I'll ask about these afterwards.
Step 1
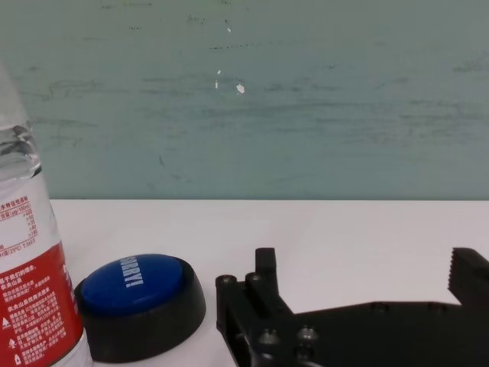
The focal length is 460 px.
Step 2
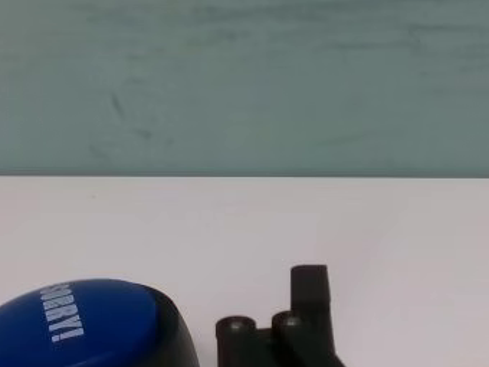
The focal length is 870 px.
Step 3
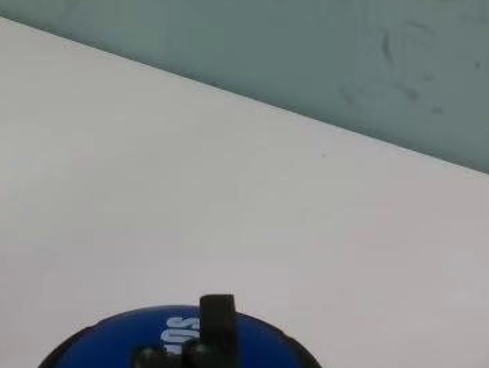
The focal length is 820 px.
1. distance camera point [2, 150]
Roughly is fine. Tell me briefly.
Close to 411 millimeters.
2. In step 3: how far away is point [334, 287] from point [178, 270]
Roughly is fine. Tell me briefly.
About 59 millimeters.
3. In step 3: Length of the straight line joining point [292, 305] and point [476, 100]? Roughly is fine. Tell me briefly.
About 152 millimeters.
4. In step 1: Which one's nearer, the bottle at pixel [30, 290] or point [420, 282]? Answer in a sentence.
The bottle at pixel [30, 290] is closest.
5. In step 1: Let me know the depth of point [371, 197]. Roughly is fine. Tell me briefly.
Estimated at 487 millimeters.
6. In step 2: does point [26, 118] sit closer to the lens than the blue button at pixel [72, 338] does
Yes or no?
No
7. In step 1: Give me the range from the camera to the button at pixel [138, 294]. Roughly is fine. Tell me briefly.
279 millimeters or so.
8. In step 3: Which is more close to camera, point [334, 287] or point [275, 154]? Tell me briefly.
Looks like point [334, 287].
